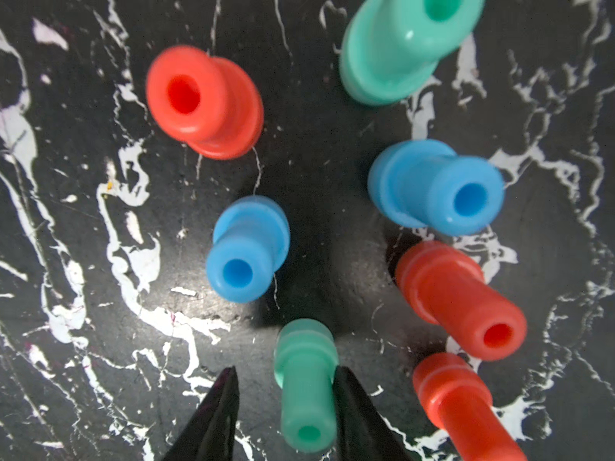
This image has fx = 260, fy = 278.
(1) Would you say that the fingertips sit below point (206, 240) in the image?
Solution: yes
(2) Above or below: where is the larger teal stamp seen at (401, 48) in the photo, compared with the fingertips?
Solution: above
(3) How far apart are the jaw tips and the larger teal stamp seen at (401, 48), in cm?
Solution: 9.9 cm
